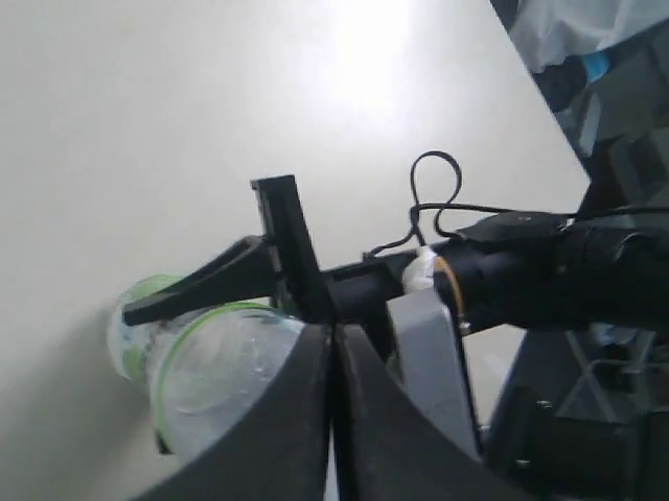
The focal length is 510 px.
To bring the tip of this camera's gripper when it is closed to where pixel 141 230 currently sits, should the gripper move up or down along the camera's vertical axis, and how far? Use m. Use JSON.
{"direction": "up", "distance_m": 0.030}

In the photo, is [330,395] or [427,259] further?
[427,259]

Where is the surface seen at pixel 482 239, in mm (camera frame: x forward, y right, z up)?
(291, 85, -7)

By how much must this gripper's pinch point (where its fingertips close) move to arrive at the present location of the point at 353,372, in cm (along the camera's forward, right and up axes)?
(-2.7, 0.2, 0.6)

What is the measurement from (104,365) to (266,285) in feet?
0.453

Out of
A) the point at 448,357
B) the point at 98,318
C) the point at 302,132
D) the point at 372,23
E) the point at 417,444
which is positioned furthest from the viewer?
the point at 372,23

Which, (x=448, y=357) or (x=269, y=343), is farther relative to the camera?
(x=448, y=357)

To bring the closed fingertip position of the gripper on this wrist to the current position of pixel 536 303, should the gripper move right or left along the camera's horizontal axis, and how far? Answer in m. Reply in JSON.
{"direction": "right", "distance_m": 0.113}

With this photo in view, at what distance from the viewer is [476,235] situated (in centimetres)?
29.8

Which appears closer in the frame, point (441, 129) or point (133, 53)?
point (133, 53)

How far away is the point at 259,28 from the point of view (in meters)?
0.441

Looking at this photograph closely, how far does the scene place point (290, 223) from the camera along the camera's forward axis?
0.832 ft

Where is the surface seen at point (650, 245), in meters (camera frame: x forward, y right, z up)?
(0.268, 0.164, -0.010)

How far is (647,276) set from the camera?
26.3 cm

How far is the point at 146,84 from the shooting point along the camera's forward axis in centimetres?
36.8

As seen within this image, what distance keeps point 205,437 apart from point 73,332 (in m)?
0.177

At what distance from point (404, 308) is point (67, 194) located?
0.231 m

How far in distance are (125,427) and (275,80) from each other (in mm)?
288

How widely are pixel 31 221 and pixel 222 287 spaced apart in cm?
14.5

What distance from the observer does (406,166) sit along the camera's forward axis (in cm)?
52.5

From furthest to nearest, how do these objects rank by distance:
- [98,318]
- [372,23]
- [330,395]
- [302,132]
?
[372,23] > [302,132] > [98,318] > [330,395]

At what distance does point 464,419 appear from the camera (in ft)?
0.676

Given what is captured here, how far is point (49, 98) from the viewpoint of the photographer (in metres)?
0.326

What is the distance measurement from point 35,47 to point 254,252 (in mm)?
210

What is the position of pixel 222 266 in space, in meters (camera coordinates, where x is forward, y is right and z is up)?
(0.249, -0.053, -0.019)

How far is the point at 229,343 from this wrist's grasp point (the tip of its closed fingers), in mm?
76

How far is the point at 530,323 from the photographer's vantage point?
0.968ft
